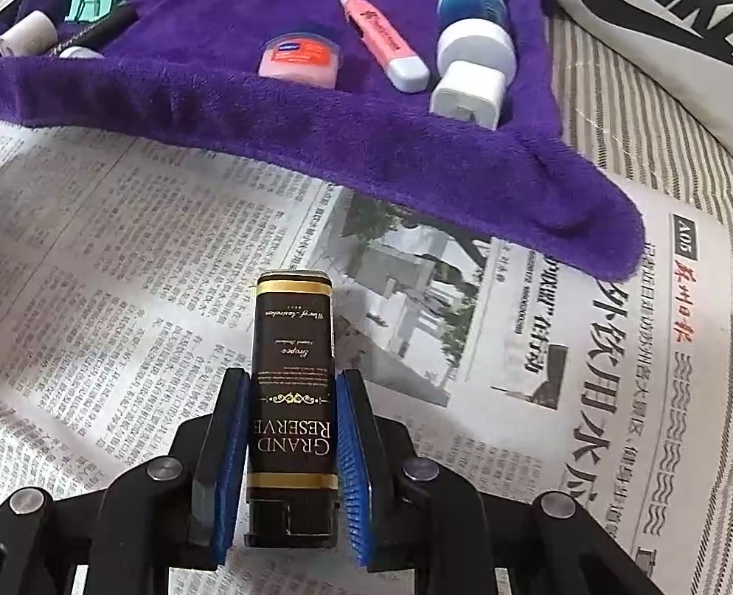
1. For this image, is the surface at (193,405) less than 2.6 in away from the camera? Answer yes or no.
No
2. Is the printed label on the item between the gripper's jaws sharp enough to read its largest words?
Yes, the largest words on the label are clear enough to read.
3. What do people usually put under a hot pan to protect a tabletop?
A trivet or heat-resistant mat
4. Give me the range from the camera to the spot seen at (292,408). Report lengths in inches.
4.5 in
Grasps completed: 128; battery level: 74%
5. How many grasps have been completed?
128 grasps have been completed.
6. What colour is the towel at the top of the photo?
The towel is purple.
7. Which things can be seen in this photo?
There is a gripper holding a dark lighter-like item, newspaper, a towel, a small jar, a pink-and-white pen-like item and some white-capped containers.
